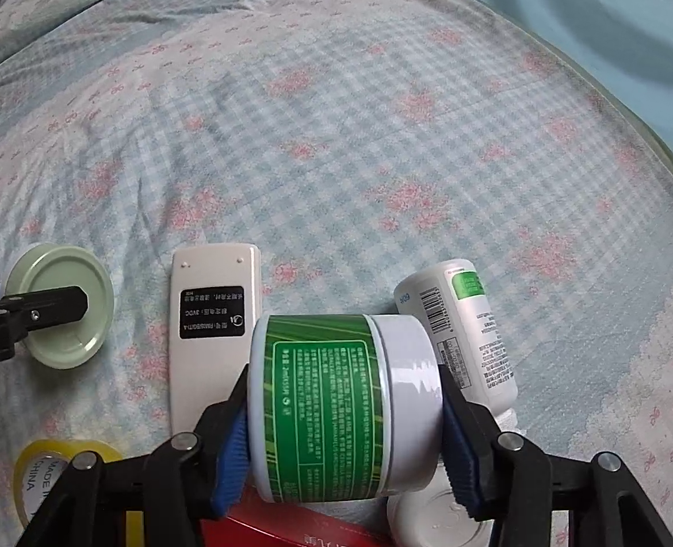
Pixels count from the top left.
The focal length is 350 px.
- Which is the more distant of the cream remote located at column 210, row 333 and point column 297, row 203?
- Point column 297, row 203
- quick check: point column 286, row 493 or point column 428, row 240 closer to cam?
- Point column 286, row 493
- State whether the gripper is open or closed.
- The gripper is partly open, with its jaws closed around an object.
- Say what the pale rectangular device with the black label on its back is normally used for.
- Controlling an appliance remotely
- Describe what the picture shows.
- A black gripper holds a white jar with a green label above a blue checked floral cloth, where a remote control, a white bottle, a roll of yellow tape and other small items lie.
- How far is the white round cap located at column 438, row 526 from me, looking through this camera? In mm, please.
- ~124mm
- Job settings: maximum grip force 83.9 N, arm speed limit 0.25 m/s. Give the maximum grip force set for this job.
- 83.9 N
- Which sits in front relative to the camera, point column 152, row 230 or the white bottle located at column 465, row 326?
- The white bottle located at column 465, row 326
